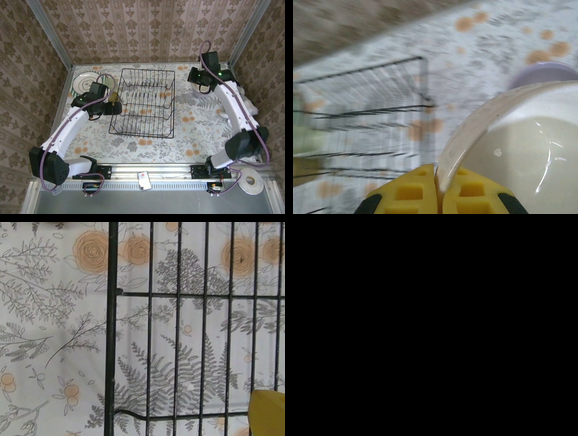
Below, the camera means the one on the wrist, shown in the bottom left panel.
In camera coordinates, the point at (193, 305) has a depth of 271 mm.
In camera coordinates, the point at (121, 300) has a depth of 252 mm.
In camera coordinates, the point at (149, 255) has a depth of 255 mm.
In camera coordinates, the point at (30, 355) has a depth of 234 mm.
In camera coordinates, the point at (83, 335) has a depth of 245 mm.
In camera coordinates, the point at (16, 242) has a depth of 222 mm.
